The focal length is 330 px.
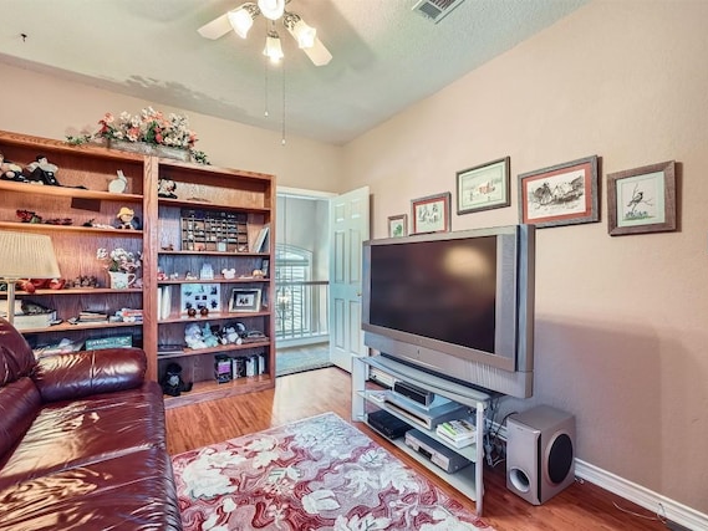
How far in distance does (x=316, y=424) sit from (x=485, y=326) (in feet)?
4.76

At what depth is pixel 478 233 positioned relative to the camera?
1.75 metres

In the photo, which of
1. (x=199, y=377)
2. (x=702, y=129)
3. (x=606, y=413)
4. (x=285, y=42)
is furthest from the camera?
(x=199, y=377)

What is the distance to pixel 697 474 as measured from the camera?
1.50 m

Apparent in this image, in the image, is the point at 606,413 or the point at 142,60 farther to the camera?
the point at 142,60

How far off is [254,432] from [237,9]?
2584 millimetres

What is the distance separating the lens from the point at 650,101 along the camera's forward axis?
1646 mm

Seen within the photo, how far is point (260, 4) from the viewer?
1.69 meters

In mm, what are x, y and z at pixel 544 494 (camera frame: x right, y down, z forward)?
(941, 1133, 1653)

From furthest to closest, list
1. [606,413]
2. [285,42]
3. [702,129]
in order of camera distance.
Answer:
[285,42] > [606,413] > [702,129]

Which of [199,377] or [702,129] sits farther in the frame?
[199,377]

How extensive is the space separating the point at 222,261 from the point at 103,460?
89.4 inches

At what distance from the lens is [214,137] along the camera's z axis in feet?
11.0

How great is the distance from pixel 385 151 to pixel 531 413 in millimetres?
2651

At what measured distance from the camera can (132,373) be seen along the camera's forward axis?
6.30 feet

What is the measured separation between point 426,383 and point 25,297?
2955 mm

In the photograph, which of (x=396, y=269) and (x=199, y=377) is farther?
(x=199, y=377)

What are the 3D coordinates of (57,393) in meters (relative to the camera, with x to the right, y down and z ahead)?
(-1.54, 0.67, 1.74)

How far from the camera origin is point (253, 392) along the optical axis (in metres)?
3.10

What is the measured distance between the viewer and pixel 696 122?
1510 millimetres

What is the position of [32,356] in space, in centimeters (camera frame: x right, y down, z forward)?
(-173, 49, 179)

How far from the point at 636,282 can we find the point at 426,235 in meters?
1.09

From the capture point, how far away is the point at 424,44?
2.22m
